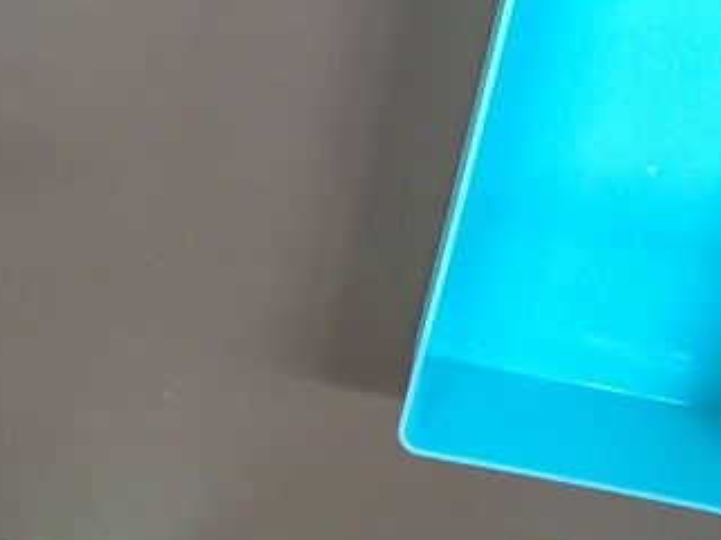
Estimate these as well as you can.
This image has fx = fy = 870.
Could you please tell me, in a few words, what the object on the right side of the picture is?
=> A bright blue plastic bin
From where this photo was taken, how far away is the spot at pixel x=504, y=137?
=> ~52.3 centimeters
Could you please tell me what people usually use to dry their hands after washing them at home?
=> A hand towel
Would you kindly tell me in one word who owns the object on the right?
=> Unknown
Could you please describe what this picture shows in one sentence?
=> Part of a bright blue, open container with a rounded corner is seen against a plain grey-brown surface.
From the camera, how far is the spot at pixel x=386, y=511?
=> ~63.6 centimeters
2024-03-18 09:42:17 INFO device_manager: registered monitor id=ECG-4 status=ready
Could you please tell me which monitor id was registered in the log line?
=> ECG-4
